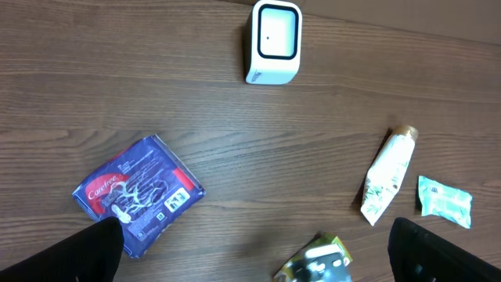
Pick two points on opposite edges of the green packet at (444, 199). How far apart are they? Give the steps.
Real span ~ 6.8 cm
Opposite edges: (440, 216), (449, 186)
Span in pixels = sqrt((449 - 440)**2 + (216 - 186)**2) = 31 px
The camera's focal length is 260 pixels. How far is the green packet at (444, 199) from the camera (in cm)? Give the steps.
Depth = focal length * real span / span in pixels = 260 * 6.8 / 31 = 57.0 cm
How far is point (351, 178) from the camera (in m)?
0.516
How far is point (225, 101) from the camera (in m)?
0.461
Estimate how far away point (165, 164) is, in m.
0.362
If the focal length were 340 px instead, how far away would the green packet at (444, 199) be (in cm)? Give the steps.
Depth = focal length * real span / span in pixels = 340 * 6.8 / 31 = 74.6 cm
